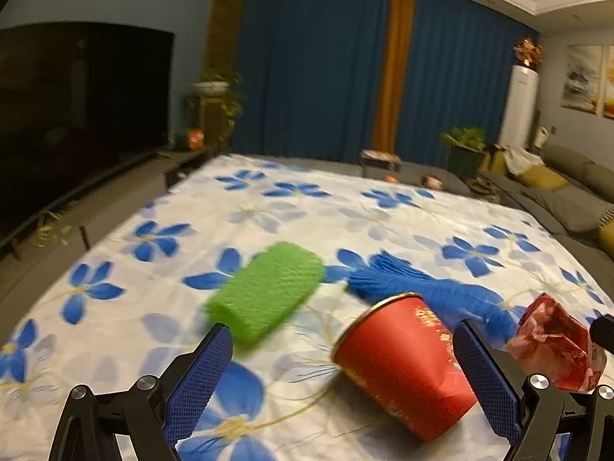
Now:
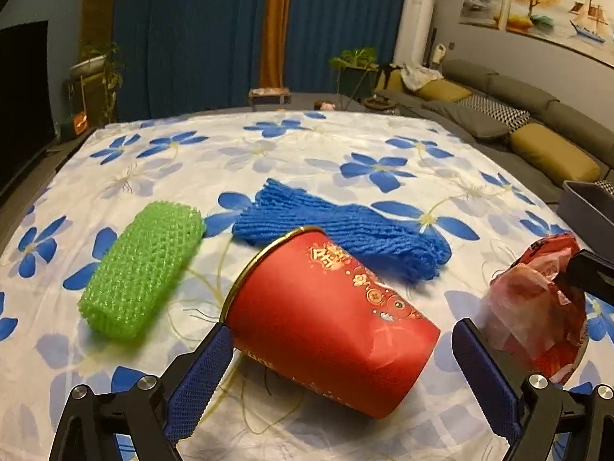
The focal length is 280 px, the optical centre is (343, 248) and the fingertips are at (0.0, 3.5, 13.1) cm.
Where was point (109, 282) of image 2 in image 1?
[243, 294]
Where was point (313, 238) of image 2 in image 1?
[417, 301]
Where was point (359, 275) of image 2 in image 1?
[444, 334]
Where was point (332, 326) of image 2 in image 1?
[418, 365]
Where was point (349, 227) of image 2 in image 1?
[442, 298]
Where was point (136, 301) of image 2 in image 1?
[264, 315]
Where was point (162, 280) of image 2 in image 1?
[287, 305]
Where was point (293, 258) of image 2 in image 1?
[400, 313]
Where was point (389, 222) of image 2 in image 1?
[473, 302]
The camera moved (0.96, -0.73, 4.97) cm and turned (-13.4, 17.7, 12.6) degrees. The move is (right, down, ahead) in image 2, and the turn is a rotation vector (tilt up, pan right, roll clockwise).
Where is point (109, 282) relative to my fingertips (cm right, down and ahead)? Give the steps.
Match in image 1: (243, 294)
Lens distortion: too large to triangulate
Depth by eye ≈ 11.6 cm
Right of the camera ≈ -13.3 cm
Down from the camera ≈ 1.9 cm
Offset = (right, down, depth) - fingertips = (-13.3, 1.9, 11.6) - (0.0, 3.5, 13.1) = (-13.3, -1.6, -1.5) cm
Between the fingers? no
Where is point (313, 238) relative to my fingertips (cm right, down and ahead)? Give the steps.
Match in image 1: (417, 301)
Lens distortion: too large to triangulate
Depth by eye ≈ 13.3 cm
Right of the camera = (x - centre x) · depth / focal length = (313 - 343) · 13.3 / 280 = -1.4 cm
Down from the camera = (y - centre y) · depth / focal length = (238 - 248) · 13.3 / 280 = -0.5 cm
Offset = (right, down, depth) - fingertips = (-1.4, -0.5, 13.3) - (0.0, 3.5, 13.1) = (-1.4, -4.0, 0.2) cm
Between the fingers? no
